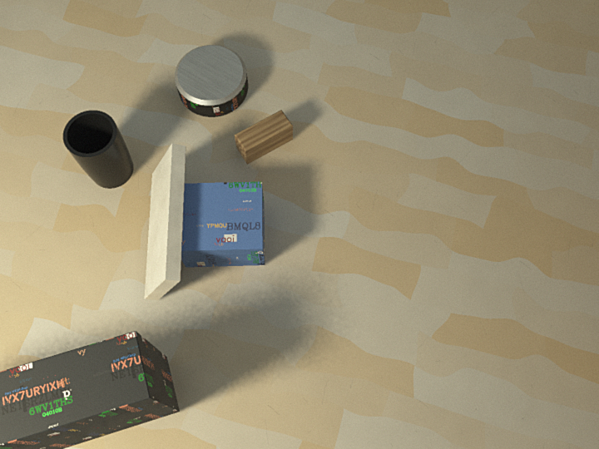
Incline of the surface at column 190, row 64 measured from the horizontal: 0°
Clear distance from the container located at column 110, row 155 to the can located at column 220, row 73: 3.4 inches
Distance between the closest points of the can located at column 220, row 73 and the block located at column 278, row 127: 1.7 inches
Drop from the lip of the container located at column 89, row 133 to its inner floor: 2.9 inches
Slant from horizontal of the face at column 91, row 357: 0°
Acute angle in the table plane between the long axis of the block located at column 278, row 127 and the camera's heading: 57°
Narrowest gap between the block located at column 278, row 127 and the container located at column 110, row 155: 4.7 inches
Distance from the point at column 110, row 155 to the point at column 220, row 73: 6.6 inches
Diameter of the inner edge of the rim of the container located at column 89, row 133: 1.9 inches
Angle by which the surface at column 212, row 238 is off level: 0°
